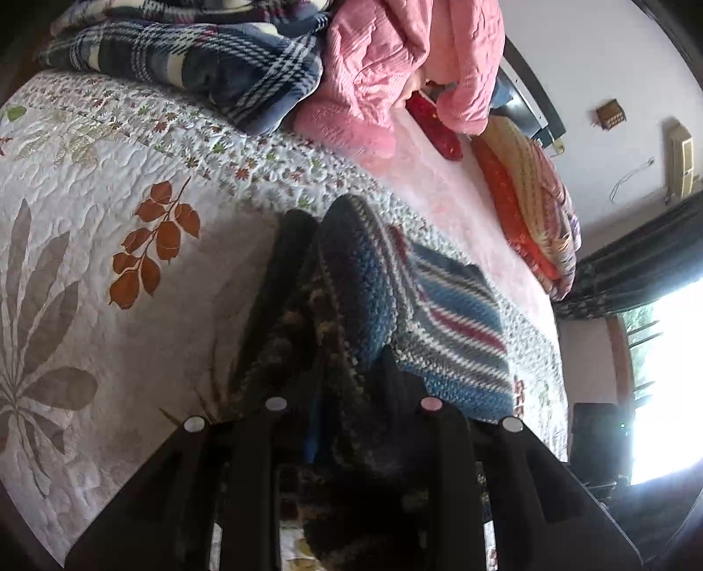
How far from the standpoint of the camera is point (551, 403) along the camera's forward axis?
0.572 m

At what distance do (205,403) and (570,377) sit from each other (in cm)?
275.3

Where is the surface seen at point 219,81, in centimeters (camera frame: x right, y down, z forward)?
(-12.1, -19.0, 16.9)

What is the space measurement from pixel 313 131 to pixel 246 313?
0.210m

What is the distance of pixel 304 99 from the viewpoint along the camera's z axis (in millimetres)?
256

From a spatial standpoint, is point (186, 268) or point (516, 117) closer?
point (186, 268)

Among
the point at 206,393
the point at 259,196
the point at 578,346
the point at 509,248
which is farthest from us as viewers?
the point at 578,346

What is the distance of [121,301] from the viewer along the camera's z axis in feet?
0.403

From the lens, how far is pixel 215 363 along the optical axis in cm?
15.7

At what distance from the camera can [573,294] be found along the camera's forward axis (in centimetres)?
198.5

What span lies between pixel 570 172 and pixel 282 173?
7.285 ft

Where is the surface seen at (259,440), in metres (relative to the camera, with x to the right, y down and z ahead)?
(-0.025, 0.040, 0.060)

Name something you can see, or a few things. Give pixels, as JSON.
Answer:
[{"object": "plaid blanket", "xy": [185, 57]}, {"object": "bright window", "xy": [668, 387]}, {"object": "sweater", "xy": [453, 316]}, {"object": "pink jacket", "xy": [396, 53]}]

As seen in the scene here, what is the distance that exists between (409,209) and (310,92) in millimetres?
216

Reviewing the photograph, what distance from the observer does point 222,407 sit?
150mm

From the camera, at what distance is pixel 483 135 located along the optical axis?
858 millimetres

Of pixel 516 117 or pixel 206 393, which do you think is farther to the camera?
pixel 516 117

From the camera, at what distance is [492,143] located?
31.94 inches
